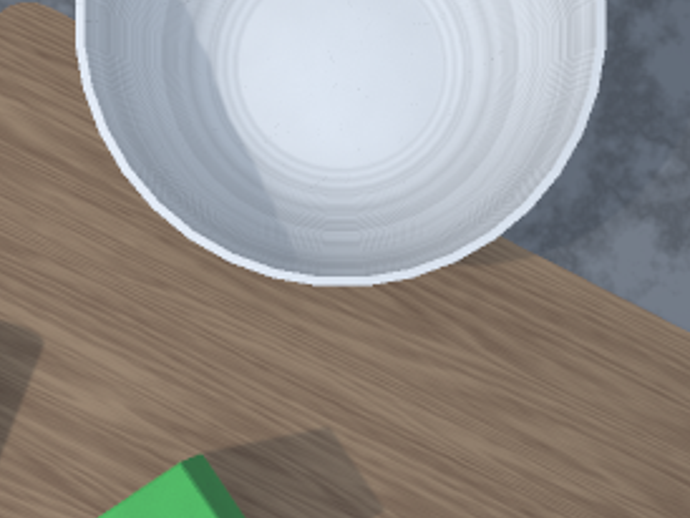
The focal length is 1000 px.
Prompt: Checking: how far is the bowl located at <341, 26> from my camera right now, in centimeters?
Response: roughly 39.9 centimeters

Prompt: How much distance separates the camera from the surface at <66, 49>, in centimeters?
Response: roughly 40.0 centimeters

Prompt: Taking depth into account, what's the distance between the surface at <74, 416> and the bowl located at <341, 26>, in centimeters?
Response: roughly 18.2 centimeters

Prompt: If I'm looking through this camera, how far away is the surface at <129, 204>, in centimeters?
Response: roughly 39.2 centimeters

